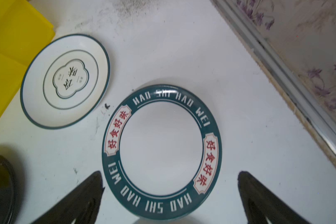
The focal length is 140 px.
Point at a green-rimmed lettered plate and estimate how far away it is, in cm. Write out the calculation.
Location: (161, 143)
Opposite edges: (102, 152), (221, 152)
Size in the image = 221 - 102 = 119 px
Actual size ≈ 18.5 cm
Depth = focal length · actual size / size in the image = 140 · 18.5 / 119 = 21.8 cm
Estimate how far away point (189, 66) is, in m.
0.255
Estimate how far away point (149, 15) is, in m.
0.298
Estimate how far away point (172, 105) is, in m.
0.239
